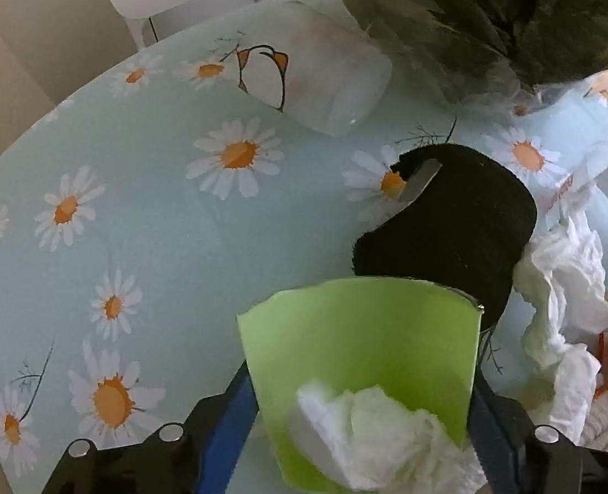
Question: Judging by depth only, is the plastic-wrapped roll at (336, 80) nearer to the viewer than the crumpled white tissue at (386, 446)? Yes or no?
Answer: No.

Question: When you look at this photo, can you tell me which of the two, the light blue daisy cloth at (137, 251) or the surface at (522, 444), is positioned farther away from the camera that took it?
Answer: The light blue daisy cloth at (137, 251).

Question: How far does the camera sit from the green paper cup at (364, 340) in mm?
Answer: 107mm.

